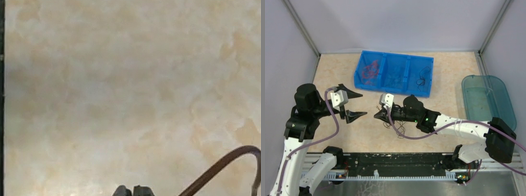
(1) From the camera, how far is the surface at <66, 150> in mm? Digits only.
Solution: 408
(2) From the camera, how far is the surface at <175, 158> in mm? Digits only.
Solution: 398
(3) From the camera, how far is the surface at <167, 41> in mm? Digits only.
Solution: 489
